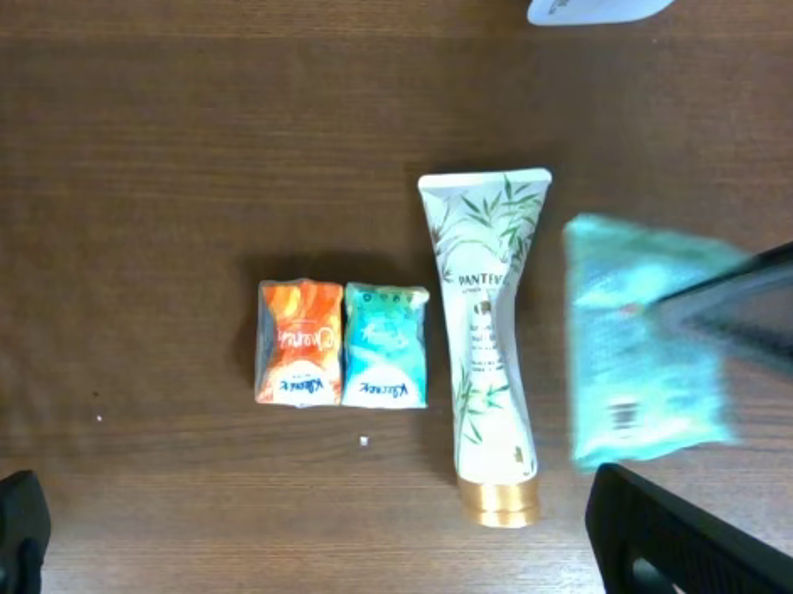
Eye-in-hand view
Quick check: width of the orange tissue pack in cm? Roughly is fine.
5
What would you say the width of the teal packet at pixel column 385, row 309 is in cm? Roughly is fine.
5
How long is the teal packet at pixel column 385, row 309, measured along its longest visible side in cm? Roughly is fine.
7
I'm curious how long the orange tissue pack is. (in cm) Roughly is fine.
8
